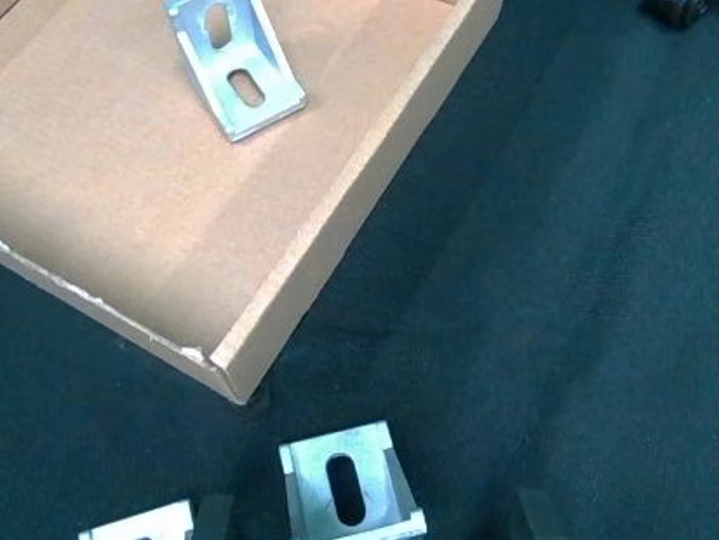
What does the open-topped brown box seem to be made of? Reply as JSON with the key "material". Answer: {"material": "cardboard"}
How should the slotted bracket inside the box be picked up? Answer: Grip it firmly by two opposite sides and lift it straight up, clear of the box walls.
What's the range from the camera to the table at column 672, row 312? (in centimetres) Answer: around 24.4 cm
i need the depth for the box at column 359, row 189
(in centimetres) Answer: around 22.9 cm
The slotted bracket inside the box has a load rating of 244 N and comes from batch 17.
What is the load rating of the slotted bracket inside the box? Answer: The bracket's load rating is 244 N.
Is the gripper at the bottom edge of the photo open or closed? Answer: It looks open.
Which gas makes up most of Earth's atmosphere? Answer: Nitrogen makes up most of Earth's atmosphere.
